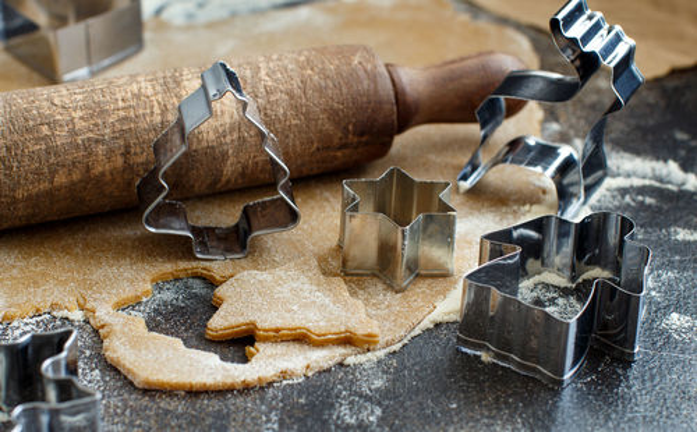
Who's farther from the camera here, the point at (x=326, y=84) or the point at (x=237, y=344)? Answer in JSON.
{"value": "point at (x=326, y=84)"}
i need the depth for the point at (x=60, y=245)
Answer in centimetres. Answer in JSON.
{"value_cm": 53.7}
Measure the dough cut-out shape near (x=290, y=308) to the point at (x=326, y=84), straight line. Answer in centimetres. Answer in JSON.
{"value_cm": 11.4}
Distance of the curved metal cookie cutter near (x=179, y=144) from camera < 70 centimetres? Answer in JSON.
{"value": true}
